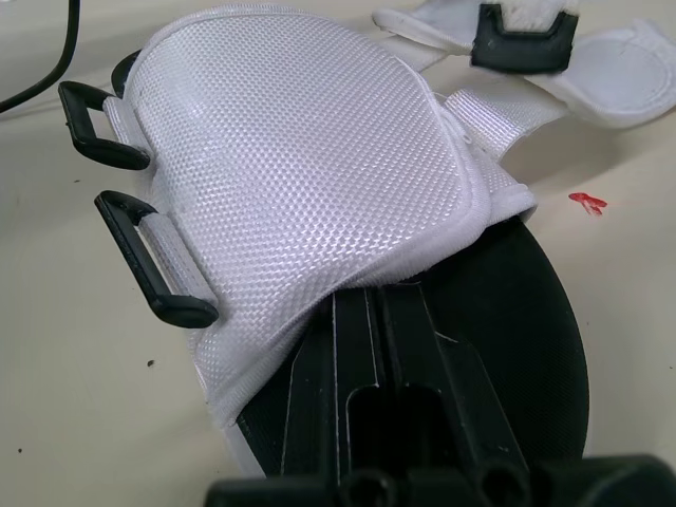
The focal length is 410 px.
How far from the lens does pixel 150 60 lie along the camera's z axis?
0.111 m

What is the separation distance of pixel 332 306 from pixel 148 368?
0.050 metres

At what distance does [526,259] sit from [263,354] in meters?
0.069

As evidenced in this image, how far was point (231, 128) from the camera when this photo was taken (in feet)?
0.320

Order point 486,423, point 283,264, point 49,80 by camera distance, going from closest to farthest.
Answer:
point 486,423 < point 283,264 < point 49,80

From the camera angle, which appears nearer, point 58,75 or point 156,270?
point 156,270

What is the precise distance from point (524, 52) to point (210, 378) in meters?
0.117

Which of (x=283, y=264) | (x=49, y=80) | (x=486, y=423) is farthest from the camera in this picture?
(x=49, y=80)

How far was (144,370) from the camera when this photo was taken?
98mm

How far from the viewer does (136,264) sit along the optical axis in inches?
2.91

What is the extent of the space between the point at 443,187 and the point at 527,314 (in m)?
0.036

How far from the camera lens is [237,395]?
86mm

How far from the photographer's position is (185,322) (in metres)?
0.074

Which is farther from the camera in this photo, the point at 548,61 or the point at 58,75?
the point at 58,75

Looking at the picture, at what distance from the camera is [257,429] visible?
86mm

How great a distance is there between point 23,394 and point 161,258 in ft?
0.164

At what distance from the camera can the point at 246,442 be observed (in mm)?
86

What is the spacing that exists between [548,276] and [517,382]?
0.099ft

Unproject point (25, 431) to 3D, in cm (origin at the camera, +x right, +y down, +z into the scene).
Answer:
(-6.9, 3.7, 9.0)

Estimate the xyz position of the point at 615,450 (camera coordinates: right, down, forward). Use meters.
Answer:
(0.058, 0.041, 0.088)

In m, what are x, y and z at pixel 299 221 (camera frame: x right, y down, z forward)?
(-0.009, -0.008, 0.086)

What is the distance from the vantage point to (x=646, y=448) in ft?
0.290

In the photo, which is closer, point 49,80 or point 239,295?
point 239,295
